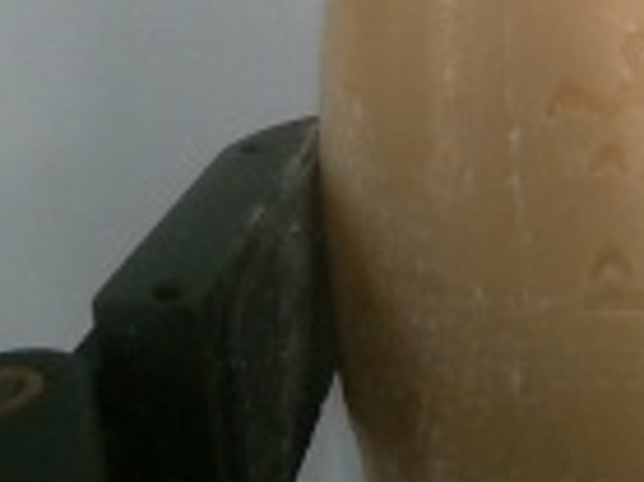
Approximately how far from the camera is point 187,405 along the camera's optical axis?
72 mm

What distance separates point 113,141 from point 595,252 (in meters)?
0.059

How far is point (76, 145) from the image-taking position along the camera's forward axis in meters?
0.114

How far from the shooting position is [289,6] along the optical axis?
0.353 feet

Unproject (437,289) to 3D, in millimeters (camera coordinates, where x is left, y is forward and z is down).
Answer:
(-9, 78, 4)

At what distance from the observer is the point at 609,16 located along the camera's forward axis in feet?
0.232

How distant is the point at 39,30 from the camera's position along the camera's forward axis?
0.114m

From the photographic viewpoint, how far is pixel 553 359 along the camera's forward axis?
7.4cm

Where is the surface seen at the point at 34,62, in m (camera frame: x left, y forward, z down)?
(0.029, 0.114, -0.019)

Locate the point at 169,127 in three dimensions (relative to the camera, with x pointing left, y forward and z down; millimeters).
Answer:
(15, 111, -12)

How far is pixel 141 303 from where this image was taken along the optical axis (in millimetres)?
71

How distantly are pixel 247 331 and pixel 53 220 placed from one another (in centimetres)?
4.5

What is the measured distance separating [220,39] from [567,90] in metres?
0.048

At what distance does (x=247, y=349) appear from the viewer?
0.248 ft

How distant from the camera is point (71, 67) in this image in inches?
4.47

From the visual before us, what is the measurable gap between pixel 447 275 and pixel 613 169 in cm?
1.5
